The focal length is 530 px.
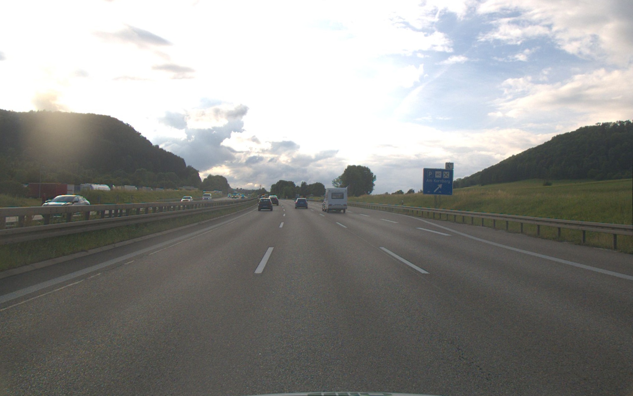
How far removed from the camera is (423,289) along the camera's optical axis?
359 inches

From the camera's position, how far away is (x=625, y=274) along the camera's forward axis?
1087cm

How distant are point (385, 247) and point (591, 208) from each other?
1634cm

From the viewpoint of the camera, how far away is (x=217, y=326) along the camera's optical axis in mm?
6421

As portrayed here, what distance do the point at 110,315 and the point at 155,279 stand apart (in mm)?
3252

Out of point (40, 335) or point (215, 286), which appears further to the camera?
point (215, 286)

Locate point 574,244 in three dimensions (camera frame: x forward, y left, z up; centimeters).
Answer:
(1809, -860, -159)

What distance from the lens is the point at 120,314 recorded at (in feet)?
23.1

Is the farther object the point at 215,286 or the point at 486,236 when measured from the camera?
the point at 486,236

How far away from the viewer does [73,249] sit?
13.7 meters

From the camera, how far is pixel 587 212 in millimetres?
27463

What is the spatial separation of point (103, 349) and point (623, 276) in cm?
969

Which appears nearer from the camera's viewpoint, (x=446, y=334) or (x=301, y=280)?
(x=446, y=334)

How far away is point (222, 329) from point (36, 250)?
8589 millimetres

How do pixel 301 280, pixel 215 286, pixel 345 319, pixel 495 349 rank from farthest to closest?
pixel 301 280
pixel 215 286
pixel 345 319
pixel 495 349

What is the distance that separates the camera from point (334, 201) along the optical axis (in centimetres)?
5411

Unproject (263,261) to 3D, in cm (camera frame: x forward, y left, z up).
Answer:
(1306, 141, -156)

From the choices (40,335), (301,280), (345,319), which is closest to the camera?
(40,335)

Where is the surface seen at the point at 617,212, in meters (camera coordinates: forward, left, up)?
(24.23, -13.47, -0.78)

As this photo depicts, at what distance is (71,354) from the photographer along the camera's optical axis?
5.29 m

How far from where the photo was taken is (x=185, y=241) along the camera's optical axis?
19.0 metres

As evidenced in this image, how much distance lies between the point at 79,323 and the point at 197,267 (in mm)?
5368

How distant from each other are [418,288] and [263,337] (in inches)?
157
